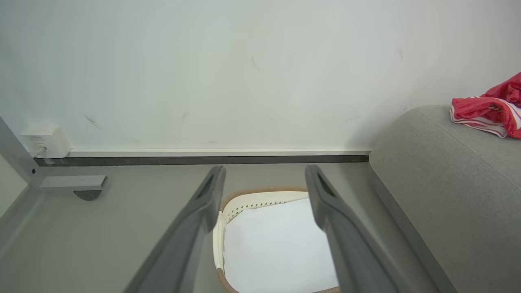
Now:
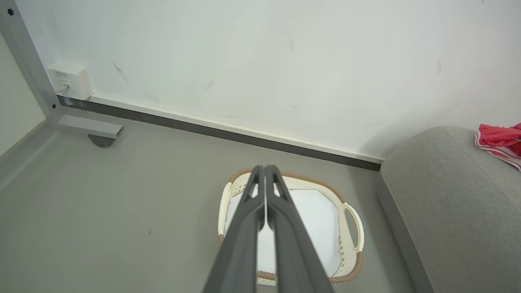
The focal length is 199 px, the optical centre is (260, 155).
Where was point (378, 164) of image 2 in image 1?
[366, 155]
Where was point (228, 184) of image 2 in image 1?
[219, 213]
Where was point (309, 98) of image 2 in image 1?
[284, 108]
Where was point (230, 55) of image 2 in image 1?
[198, 85]
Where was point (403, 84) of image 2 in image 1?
[369, 76]
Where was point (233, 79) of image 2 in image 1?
[206, 107]
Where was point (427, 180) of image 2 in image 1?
[414, 164]
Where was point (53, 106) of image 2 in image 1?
[33, 171]
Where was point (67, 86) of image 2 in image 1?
[44, 147]
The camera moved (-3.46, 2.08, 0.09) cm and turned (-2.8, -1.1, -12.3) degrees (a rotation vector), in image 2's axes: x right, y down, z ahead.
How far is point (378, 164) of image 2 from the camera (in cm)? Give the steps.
Same point in image 1: (366, 155)
Lens distortion: small
Without the rotation = (366, 155) rotated by (2.8, 1.1, 12.3) degrees = (369, 169)
Parallax in x = 369 - 378 = -9 px, too small to triangulate
Estimated depth: about 82.5 cm
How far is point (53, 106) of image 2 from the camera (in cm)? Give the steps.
Same point in image 1: (33, 171)
Lens distortion: too large to triangulate
Estimated depth: about 51.0 cm
